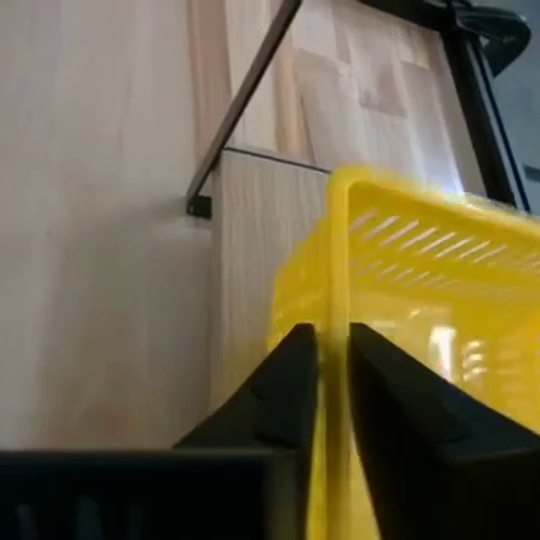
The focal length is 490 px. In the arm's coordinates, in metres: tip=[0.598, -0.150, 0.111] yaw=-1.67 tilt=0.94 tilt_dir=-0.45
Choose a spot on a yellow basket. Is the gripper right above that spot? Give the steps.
Yellow basket: pixel (524, 324)
Spot straight below the gripper: (212, 431)
Error right in the image: about 0.111 m
Error up in the image: about 0.041 m
Image right, in the arm's axes = (cos(yaw), sin(yaw)) = (cos(-1.67), sin(-1.67)) = (-0.099, -0.995)
Image up, in the arm's axes = (-sin(yaw), cos(yaw)) = (0.995, -0.099)
Move = error right * image right + error up * image up = 0.111 * (-0.099, -0.995) + 0.041 * (0.995, -0.099) = (0.030, -0.115) m
Target = tip + move = (0.598, -0.150) + (0.030, -0.115) = (0.628, -0.265) m
Length of the move = sqrt(0.030^2 + (-0.115)^2) = 0.119 m
Lined up (within 0.02 m)? 0.119 >= 0.02, so no
